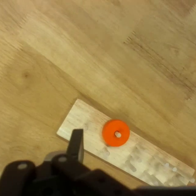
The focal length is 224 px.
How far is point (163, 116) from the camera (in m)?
0.329
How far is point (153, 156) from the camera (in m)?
0.320
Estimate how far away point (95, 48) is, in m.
0.290
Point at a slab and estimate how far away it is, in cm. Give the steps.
Pixel: (77, 117)
Edge pixels: (122, 170), (141, 137)
Apparent span = sqrt((141 - 122)^2 + (170 - 137)^2) = 38 px
True span ≈ 5.4 cm
Depth = focal length * true span / apparent span = 224 * 5.4 / 38 = 31.8 cm
